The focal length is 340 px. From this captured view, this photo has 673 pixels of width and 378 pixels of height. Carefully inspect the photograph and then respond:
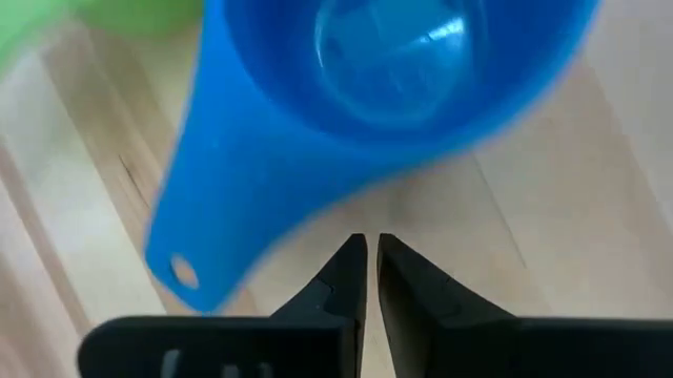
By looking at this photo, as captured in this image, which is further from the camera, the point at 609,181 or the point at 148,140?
the point at 148,140

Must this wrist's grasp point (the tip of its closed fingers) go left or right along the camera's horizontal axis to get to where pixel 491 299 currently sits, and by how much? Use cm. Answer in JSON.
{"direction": "right", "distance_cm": 4.2}

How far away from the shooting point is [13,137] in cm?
15.3

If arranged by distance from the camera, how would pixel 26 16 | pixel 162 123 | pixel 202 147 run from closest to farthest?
pixel 202 147 < pixel 26 16 < pixel 162 123

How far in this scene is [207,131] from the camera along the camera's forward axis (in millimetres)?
78

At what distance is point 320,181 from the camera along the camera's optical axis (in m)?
0.073

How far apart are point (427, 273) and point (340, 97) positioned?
0.216 feet

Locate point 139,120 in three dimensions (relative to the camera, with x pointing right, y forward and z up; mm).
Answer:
(-83, 140, 29)

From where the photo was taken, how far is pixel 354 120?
0.374ft

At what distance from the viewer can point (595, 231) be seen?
0.366 feet

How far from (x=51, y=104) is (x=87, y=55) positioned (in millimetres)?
28

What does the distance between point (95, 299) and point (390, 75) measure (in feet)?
0.516

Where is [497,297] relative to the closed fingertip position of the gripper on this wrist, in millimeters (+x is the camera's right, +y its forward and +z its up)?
(44, 10, -19)

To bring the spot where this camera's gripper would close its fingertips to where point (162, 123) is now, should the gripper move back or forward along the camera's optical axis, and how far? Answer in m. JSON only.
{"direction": "forward", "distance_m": 0.029}

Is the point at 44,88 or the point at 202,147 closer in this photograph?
the point at 202,147

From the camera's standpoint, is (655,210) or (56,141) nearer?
(655,210)

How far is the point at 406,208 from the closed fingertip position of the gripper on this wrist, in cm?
2.2

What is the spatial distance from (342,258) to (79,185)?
0.132 meters

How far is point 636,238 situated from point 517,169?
4.3 centimetres

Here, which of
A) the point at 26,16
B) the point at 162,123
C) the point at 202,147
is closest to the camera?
the point at 202,147

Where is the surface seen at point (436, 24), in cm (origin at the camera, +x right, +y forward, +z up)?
(3.1, 11.0, 5.4)

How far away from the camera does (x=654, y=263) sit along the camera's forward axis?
0.358ft

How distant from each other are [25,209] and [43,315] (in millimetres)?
50

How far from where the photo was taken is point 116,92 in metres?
0.141

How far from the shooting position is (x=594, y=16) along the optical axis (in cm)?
10.7

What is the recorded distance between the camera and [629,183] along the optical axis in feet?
0.357

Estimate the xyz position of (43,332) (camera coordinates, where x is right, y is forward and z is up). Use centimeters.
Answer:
(-13.8, 15.8, -6.6)
